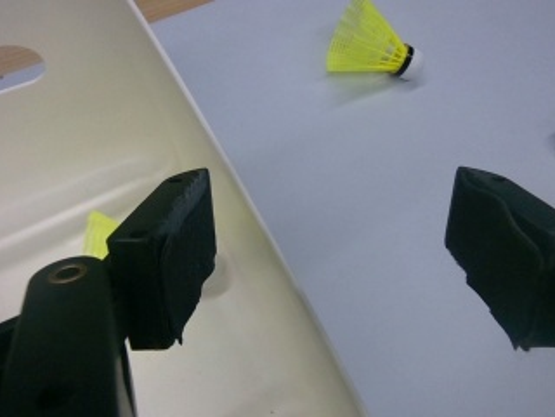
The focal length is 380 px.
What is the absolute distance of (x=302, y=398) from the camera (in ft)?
0.769

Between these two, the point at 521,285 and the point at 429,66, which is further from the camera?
the point at 429,66

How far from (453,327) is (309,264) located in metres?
0.111

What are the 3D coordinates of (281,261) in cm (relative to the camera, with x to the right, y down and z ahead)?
(0.4, 3.7, 26.4)

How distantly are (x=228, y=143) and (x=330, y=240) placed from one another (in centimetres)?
11.0

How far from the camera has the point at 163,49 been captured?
0.331 metres

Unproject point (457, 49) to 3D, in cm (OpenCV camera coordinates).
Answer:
(17.4, -15.4, 35.1)

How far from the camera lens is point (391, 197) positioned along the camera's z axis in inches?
11.42

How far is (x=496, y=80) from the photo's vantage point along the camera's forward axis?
339mm

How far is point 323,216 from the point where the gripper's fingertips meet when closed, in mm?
176

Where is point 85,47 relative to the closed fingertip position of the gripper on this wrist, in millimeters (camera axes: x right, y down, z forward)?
(-111, -78, 93)

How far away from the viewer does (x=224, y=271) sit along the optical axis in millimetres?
261

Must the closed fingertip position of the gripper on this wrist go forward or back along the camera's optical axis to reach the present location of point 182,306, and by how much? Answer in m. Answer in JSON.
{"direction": "back", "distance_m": 0.024}

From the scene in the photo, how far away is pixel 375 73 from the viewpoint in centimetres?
33.4

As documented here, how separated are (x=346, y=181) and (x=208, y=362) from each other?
0.161 metres

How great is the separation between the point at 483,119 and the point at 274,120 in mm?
186

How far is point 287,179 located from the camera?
29.1 centimetres

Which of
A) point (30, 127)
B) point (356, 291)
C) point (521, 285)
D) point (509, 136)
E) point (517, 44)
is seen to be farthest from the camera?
point (517, 44)

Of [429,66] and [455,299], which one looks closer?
[455,299]

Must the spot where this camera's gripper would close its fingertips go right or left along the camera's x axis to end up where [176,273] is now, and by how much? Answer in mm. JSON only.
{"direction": "left", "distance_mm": 34}

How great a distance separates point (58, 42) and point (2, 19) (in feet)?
0.073

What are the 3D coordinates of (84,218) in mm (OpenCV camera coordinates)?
(-133, 7, 270)

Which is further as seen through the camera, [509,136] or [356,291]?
[509,136]

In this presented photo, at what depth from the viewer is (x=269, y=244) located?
0.269 meters

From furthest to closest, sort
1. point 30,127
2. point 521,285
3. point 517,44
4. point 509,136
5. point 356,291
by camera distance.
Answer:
1. point 517,44
2. point 509,136
3. point 356,291
4. point 30,127
5. point 521,285

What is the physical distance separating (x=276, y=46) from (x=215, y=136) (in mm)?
108

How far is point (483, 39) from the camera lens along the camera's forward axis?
0.358 m
